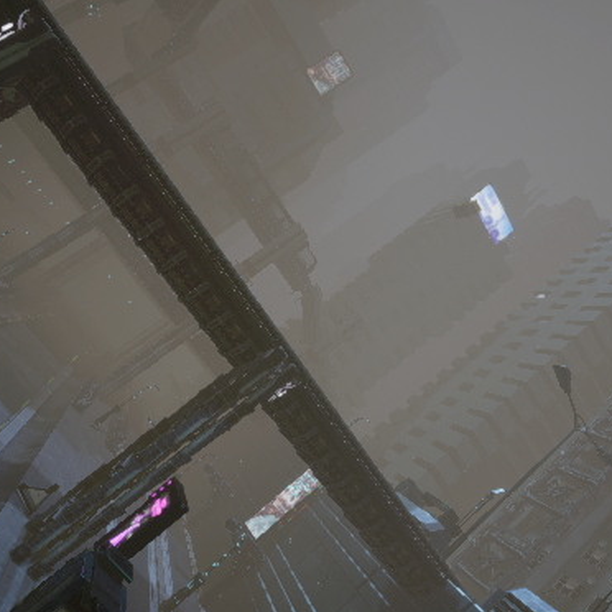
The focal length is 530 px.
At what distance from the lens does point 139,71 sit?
57874mm

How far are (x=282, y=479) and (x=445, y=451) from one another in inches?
937

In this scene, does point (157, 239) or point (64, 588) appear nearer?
point (64, 588)

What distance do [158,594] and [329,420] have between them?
47.7 ft

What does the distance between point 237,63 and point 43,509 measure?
7502cm

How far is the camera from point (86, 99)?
18.6 meters

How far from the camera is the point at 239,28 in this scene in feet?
276

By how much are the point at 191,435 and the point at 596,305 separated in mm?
60426

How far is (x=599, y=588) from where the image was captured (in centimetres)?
3266

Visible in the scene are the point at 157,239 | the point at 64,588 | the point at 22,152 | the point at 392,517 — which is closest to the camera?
the point at 64,588

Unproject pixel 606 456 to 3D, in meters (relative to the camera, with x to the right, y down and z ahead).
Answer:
(19.42, 9.80, 31.84)

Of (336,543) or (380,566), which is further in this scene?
(336,543)

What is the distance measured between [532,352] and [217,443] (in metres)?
40.2

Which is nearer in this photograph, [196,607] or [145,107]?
[196,607]

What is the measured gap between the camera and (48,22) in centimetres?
1882

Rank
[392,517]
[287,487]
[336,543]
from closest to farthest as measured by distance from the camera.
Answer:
1. [392,517]
2. [336,543]
3. [287,487]

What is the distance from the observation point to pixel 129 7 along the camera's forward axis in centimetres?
8471

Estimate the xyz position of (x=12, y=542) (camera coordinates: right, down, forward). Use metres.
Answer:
(-10.63, 8.71, 19.30)

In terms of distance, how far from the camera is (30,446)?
29.5 m

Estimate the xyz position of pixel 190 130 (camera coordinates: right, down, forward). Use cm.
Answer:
(-1311, -1982, 6435)

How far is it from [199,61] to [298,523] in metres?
70.6

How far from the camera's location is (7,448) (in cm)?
2795

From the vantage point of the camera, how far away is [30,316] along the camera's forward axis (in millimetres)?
57613
